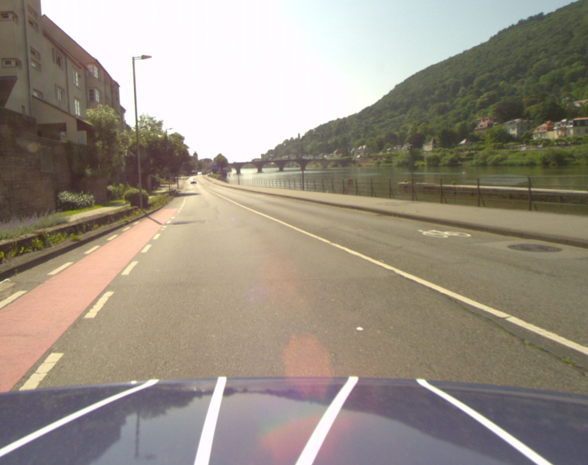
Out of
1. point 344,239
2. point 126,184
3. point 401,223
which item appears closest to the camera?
point 344,239

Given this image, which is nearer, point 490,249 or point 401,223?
point 490,249

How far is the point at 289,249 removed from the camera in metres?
9.09

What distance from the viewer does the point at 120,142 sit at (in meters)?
25.8

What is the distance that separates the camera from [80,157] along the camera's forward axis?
73.6 feet

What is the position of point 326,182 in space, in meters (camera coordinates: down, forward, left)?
(-3.78, 29.37, -2.18)

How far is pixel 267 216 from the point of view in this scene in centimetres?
1690

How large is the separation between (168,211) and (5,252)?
1544 centimetres

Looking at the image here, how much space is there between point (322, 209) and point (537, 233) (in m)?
10.6

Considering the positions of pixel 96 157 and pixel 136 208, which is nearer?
pixel 136 208

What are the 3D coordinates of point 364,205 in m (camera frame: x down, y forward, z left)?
(-1.35, 19.12, -3.11)

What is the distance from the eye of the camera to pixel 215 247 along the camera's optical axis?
9.42 meters

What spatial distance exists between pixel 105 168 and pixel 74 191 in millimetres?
4605

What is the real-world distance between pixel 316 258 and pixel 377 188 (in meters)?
14.7

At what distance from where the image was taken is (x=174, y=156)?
45151 mm

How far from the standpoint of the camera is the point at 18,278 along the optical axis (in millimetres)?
6019

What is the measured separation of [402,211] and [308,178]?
1844 centimetres

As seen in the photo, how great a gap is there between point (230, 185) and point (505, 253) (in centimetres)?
6412

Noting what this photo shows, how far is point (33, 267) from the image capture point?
6544mm

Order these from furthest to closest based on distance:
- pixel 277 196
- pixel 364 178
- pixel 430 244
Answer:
pixel 277 196
pixel 364 178
pixel 430 244

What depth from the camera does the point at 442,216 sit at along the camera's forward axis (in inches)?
551

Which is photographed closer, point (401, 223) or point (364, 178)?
point (401, 223)

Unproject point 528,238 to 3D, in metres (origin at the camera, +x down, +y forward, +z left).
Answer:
(0.04, 10.00, -5.14)
